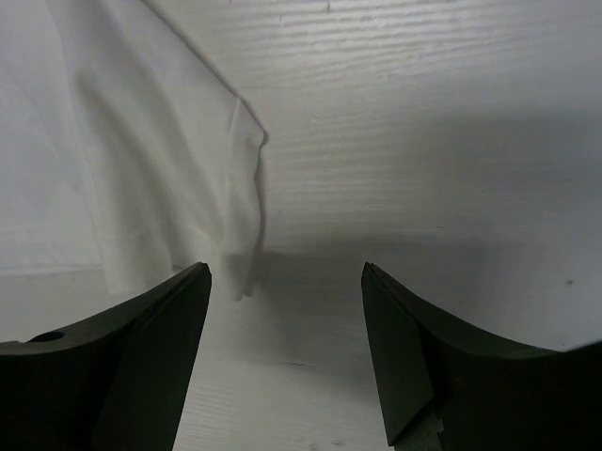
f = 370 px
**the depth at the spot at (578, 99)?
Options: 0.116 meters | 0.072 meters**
0.116 meters

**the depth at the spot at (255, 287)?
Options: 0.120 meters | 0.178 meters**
0.178 meters

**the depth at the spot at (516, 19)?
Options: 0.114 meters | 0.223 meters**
0.114 meters

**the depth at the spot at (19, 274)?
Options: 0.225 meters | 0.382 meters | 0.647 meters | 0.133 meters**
0.225 meters

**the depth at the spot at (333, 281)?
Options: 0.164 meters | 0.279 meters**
0.164 meters

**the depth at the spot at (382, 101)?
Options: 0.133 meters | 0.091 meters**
0.133 meters

